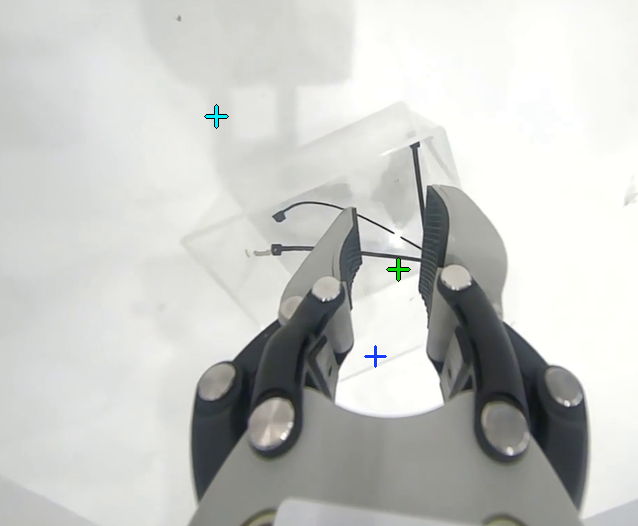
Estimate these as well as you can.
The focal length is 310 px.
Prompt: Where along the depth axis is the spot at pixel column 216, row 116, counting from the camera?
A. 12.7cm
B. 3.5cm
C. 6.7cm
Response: A

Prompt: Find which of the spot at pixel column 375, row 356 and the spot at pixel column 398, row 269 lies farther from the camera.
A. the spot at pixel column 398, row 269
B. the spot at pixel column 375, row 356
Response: B

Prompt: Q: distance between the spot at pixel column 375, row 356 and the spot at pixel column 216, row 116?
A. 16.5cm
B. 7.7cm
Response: A

